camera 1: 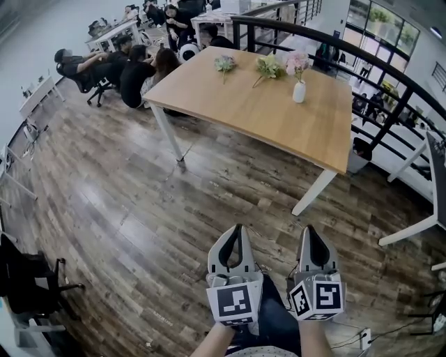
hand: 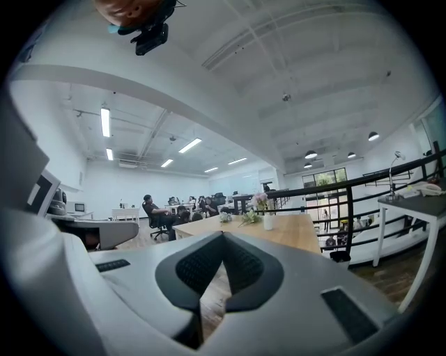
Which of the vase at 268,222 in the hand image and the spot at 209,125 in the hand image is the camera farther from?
spot at 209,125 in the hand image
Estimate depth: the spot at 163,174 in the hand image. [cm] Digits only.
602
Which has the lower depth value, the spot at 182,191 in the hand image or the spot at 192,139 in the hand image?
spot at 192,139 in the hand image
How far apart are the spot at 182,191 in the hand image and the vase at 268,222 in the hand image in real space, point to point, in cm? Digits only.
645
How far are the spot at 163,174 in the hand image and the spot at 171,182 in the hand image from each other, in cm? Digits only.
65
